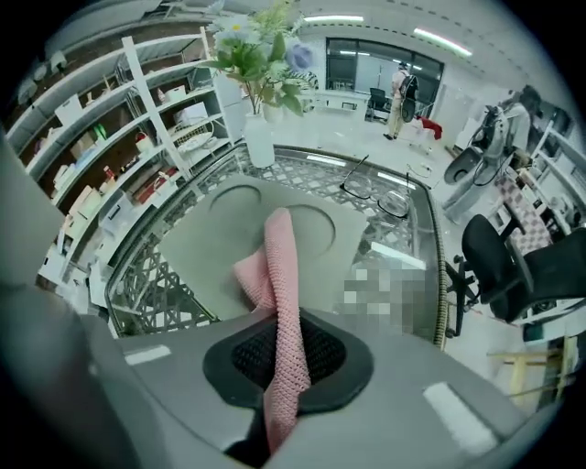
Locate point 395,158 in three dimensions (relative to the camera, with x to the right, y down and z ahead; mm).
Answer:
(1537, -1187, 1634)

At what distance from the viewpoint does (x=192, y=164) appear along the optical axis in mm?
1569

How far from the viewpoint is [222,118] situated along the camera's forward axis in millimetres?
1628

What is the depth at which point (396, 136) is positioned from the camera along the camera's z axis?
216.5cm

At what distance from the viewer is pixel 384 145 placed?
1.891 m

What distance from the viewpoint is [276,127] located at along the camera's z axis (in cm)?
260.1

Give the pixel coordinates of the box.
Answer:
(206,242)

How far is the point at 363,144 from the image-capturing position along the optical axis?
1881mm

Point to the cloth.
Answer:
(279, 276)

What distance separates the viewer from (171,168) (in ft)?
4.623

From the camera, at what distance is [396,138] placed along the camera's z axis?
2.146 metres
